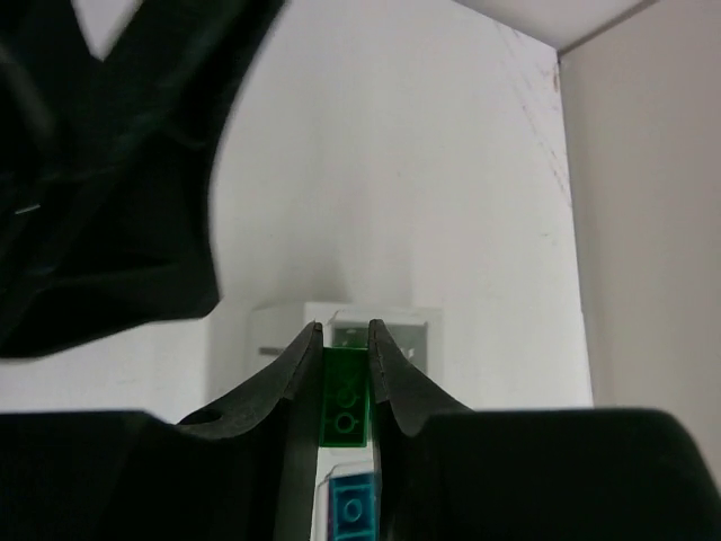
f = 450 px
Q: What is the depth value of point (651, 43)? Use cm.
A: Its depth is about 56.9 centimetres.
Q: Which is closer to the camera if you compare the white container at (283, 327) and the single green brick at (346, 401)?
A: That would be the single green brick.
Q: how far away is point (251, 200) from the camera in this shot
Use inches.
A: The camera is 15.6 inches from point (251, 200).
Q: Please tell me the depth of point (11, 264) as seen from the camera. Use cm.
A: Around 8.3 centimetres.
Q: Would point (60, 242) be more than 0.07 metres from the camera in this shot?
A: yes
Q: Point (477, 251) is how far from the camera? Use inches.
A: 20.6 inches or so.
